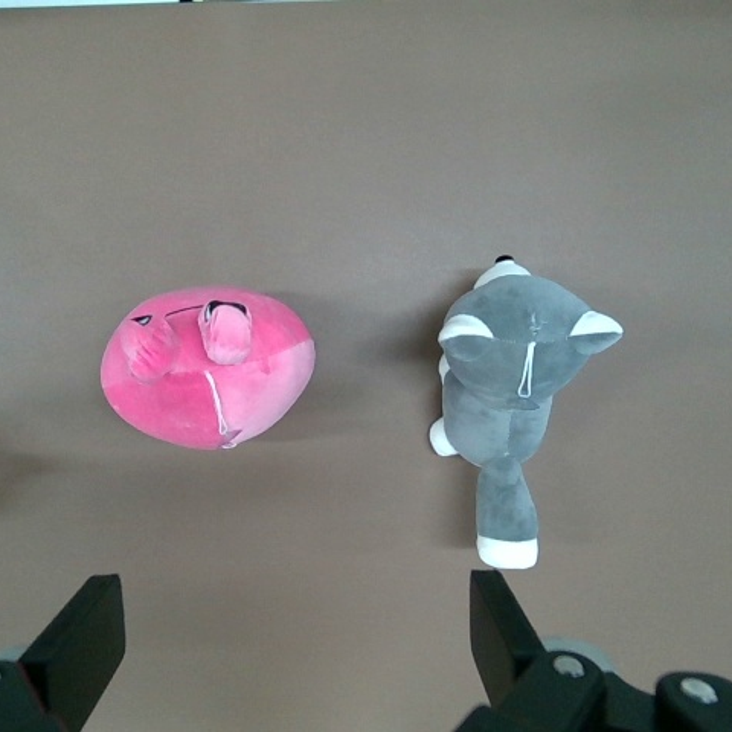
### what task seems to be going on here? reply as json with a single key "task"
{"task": "picking up plush toys"}

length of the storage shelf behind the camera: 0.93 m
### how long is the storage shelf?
0.93 m

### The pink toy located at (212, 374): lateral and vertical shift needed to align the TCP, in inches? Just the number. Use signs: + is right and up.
-3, 1

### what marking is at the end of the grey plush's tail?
a white tip

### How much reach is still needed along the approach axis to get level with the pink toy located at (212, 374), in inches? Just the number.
12

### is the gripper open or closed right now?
it's open

